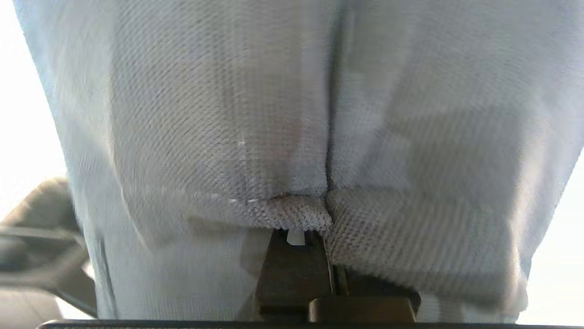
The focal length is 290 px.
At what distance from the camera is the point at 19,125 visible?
0.45m

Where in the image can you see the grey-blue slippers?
[273,137]
